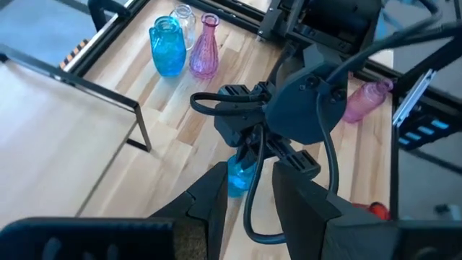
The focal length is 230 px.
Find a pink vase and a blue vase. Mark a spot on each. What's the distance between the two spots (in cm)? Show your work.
Pink vase: at (366, 98), depth ≈ 52.7 cm
Blue vase: at (166, 32), depth ≈ 44.6 cm
Difference across the image ≈ 44.5 cm
Depth difference = 52.7 − 44.6 = 8.1 cm
Straight-line distance = √(difference across the image² + depth difference²) = √(44.5² + 8.1²) = 45.2 cm
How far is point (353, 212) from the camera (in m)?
0.062
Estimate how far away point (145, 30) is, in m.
0.581
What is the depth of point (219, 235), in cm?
8.0
